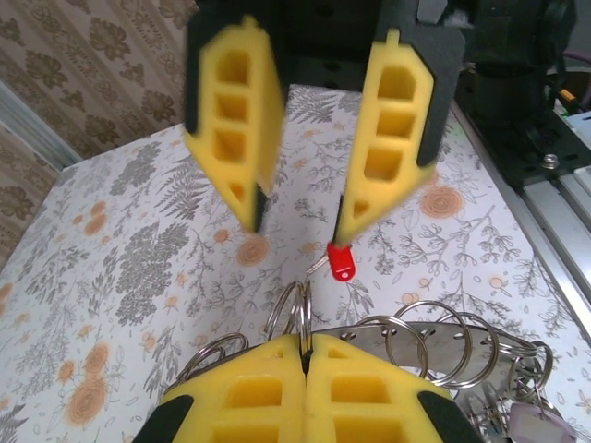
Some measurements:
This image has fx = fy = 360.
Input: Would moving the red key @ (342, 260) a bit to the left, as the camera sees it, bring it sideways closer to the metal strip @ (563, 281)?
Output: No.
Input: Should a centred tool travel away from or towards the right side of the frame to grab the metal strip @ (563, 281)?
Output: Towards.
